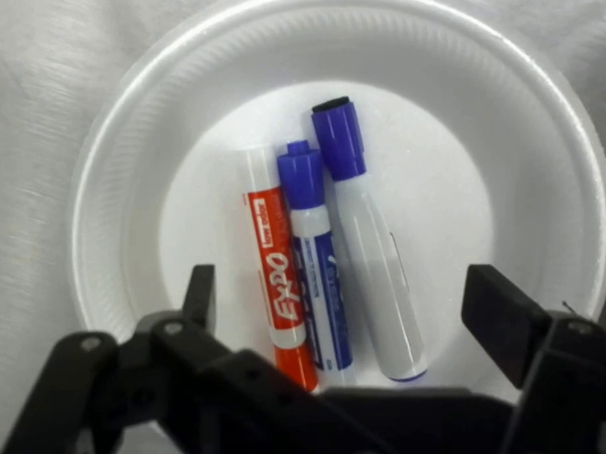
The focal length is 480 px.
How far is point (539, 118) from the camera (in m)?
0.185
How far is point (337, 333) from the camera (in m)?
0.212
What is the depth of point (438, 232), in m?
0.216
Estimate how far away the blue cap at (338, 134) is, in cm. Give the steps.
Actual size ~ 3.2 cm
Edge pixels: (330, 101), (349, 177)
Size in the image = sqrt((349 - 330)**2 + (177 - 101)**2) = 78 px
Depth = focal length * actual size / size in the image = 480 * 3.2 / 78 = 19.7 cm
